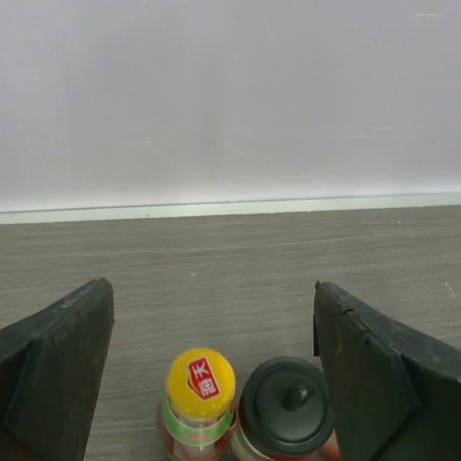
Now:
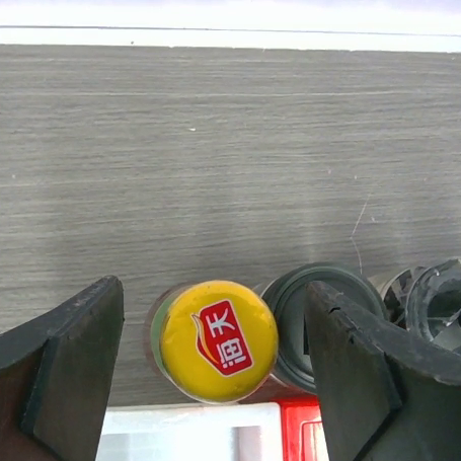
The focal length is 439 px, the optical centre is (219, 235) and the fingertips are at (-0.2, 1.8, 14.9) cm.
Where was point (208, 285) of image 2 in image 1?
[193, 351]
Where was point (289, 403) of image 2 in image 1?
out of view
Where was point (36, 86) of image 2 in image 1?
[78, 249]
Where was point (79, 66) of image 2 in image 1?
[109, 234]
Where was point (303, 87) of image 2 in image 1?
[275, 239]
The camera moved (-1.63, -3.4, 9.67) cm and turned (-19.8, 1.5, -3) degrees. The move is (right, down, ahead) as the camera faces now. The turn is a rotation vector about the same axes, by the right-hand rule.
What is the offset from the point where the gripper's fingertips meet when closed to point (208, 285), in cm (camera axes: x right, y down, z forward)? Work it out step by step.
Same point in image 1: (193, 351)
Lens distortion: small
Corrected for the turn = (193, 351) rotated by (19.8, -1.5, 3) degrees = (180, 195)
Shift in y = 195 − 285 = -90 px
Pixels from centre = 195 − 235 = -40 px
Depth = (focal length × move down − pixels from centre × move ahead) ÷ shift = (439 × (-3.4) − (-40) × 9.67) ÷ (-90) = (-1492.6 − (-386.8)) ÷ (-90) = -1105.8 ÷ (-90) = 12.3 cm
Right of the camera = (x − centre x) × depth ÷ focal length = (208 − 219) × 12.3 ÷ 439 = -0.3 cm
Down from the camera = (y − centre y) × depth ÷ focal length = (285 − 235) × 12.3 ÷ 439 = 1.4 cm
Offset = (right, down, depth) − fingertips = (-0.3, 1.4, 12.3) − (-0.2, 1.8, 14.9) = (-0.1, -0.4, -2.6) cm
Between the fingers? no
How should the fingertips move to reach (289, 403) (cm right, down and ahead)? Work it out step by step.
Same point in image 1: out of view, so can't triangulate
Estimated depth ≈ 22.4 cm
Right of the camera = (x − centre x) × depth ÷ focal length = (289 − 219) × 22.4 ÷ 439 = 3.6 cm
Down from the camera = (y − centre y) × depth ÷ focal length = (403 − 235) × 22.4 ÷ 439 = 8.6 cm
Offset = (right, down, depth) − fingertips = (3.6, 8.6, 22.4) − (-0.2, 1.8, 14.9) = (3.8, 6.8, 7.5) cm
Between the fingers? no
